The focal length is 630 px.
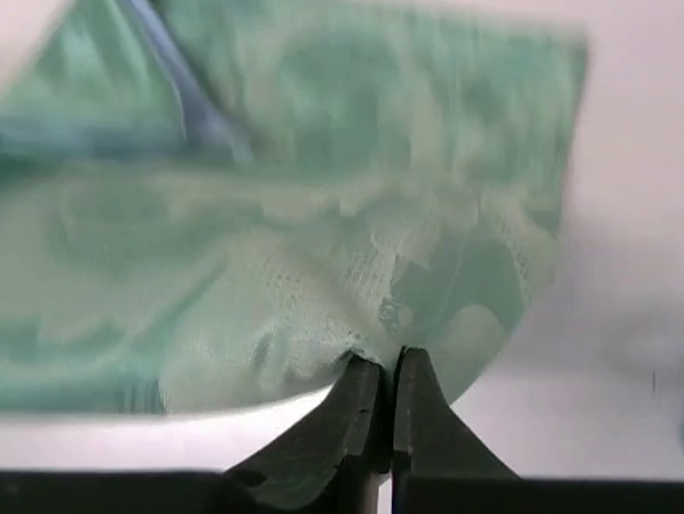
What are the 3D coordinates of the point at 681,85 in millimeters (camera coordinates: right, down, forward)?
(205, -104, 362)

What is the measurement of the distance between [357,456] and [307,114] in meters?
0.302

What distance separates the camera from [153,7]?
1.337 ft

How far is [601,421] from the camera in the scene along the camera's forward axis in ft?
1.107

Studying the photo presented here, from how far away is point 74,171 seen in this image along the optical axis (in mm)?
360

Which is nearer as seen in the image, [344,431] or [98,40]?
[344,431]

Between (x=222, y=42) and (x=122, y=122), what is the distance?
7.5cm

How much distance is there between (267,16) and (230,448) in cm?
25.6

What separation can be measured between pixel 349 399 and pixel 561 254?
10.98 inches

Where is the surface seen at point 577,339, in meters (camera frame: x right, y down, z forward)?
(0.135, 0.047, 0.347)

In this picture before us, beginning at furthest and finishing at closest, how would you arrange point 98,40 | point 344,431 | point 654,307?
1. point 98,40
2. point 654,307
3. point 344,431

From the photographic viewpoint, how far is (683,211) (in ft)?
1.147

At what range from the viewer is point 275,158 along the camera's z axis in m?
0.360

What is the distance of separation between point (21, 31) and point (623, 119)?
1.256 ft

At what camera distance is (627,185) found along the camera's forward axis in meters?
0.357

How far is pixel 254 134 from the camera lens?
367 mm

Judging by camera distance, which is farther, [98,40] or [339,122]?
[98,40]

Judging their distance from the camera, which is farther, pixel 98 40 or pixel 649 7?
pixel 98 40

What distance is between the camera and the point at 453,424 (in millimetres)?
94

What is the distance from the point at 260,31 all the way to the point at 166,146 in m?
0.092

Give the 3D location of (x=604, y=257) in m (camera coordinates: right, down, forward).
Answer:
(0.153, 0.000, 0.352)

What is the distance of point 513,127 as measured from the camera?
0.357 meters

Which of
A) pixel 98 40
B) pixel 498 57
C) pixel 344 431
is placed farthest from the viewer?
pixel 98 40
